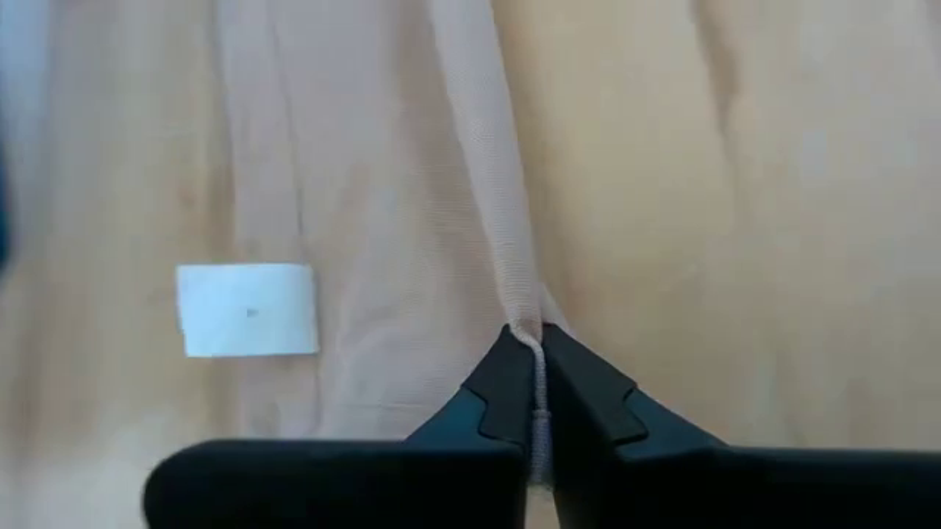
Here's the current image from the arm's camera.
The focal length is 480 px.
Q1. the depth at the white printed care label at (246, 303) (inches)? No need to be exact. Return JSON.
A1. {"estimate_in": 6}

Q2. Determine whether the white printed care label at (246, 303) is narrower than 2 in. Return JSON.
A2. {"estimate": true}

